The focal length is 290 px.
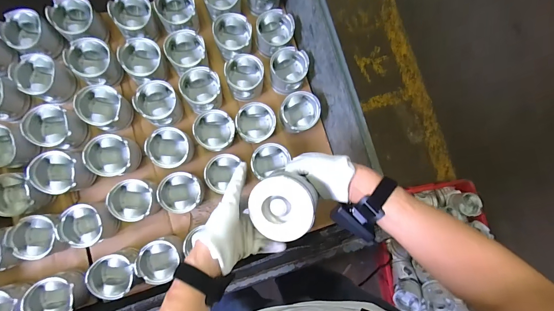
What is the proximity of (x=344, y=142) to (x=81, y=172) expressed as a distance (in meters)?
0.604

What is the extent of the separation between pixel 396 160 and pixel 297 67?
0.777 meters

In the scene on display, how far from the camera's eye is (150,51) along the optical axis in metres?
0.689

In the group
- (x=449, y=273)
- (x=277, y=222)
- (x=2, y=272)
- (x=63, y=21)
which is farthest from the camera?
(x=63, y=21)

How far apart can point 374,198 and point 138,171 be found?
570 millimetres

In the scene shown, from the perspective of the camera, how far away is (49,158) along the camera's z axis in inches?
24.26

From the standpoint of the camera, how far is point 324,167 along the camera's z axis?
1.368 feet

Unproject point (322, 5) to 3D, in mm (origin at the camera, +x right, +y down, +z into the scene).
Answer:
(97, -321, 619)

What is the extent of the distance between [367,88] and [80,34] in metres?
1.103

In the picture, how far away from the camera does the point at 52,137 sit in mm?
624

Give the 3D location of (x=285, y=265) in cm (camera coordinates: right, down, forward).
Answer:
(1.6, 21.4, 54.7)

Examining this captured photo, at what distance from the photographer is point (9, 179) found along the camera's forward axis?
0.607m

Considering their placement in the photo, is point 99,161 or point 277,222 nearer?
point 277,222

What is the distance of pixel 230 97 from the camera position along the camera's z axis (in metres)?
0.754

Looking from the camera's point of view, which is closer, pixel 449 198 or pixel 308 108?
pixel 308 108

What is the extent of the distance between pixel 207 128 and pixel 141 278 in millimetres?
365

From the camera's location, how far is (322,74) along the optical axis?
2.276 ft

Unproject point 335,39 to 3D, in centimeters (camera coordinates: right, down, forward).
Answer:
(12.5, -24.8, 61.2)

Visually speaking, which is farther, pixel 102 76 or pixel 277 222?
pixel 102 76

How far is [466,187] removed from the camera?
1.172 m

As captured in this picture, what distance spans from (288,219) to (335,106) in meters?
0.348

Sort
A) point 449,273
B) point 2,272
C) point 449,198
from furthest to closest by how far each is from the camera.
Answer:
point 449,198, point 2,272, point 449,273

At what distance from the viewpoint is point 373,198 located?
39.0 cm
